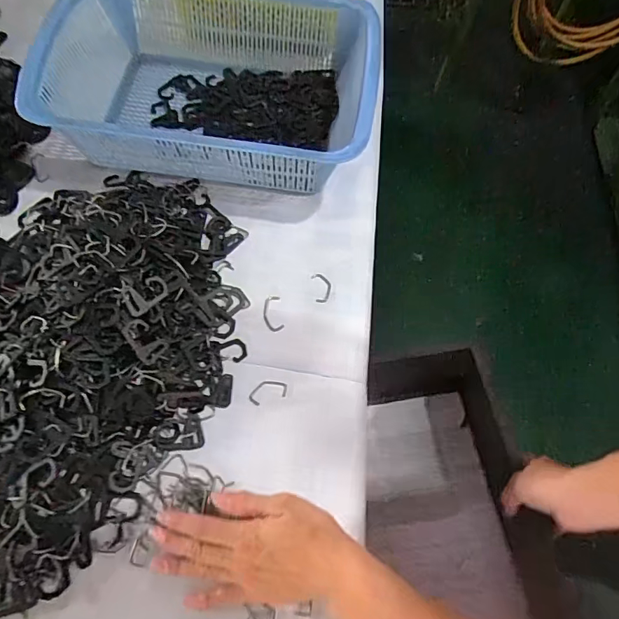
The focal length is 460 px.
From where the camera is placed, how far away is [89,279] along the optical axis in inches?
16.87

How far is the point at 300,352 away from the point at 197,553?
7.74 inches

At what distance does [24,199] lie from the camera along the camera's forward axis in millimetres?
514

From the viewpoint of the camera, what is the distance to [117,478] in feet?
1.301

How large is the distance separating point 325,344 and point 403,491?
0.904ft

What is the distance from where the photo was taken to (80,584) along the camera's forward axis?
37.0 centimetres

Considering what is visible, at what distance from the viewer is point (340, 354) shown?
470 mm

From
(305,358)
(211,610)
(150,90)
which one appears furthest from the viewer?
(150,90)

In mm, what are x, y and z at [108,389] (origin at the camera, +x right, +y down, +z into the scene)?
(-176, 70, 402)

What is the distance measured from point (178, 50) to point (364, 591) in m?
0.635

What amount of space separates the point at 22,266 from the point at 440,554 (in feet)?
1.941

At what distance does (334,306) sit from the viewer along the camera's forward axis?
0.491 meters

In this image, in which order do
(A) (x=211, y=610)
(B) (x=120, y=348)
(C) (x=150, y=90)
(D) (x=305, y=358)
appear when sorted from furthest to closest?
(C) (x=150, y=90) → (D) (x=305, y=358) → (B) (x=120, y=348) → (A) (x=211, y=610)

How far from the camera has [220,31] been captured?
0.591 metres

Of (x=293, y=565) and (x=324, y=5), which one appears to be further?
(x=324, y=5)

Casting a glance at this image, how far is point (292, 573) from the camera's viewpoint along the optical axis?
1.128ft

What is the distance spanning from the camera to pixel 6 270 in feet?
1.543

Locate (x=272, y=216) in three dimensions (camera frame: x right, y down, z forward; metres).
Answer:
(-0.044, -0.107, 0.530)

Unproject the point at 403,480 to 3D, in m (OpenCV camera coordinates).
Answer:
(0.126, 0.229, 0.629)

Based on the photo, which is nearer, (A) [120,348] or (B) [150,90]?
(A) [120,348]

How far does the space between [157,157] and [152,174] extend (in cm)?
2.9

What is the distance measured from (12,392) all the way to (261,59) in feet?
1.671
